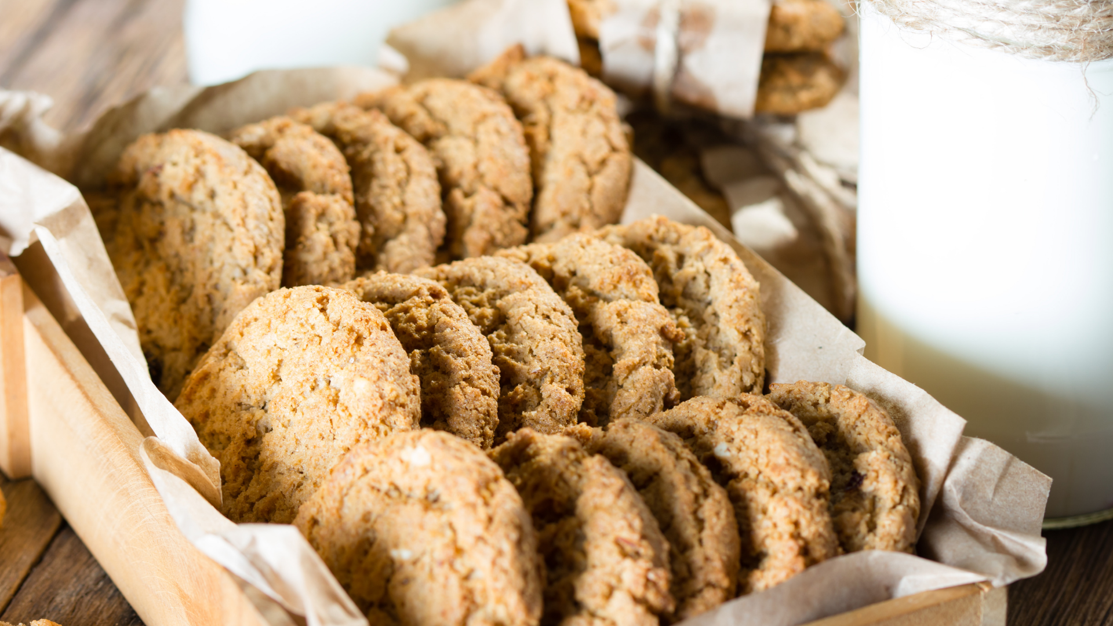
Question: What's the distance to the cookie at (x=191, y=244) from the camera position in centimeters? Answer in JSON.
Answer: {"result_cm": 34.3}

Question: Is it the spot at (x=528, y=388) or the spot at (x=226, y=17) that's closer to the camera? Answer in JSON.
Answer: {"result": "spot at (x=528, y=388)"}

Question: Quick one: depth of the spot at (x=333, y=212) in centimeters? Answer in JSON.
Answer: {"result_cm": 34.5}

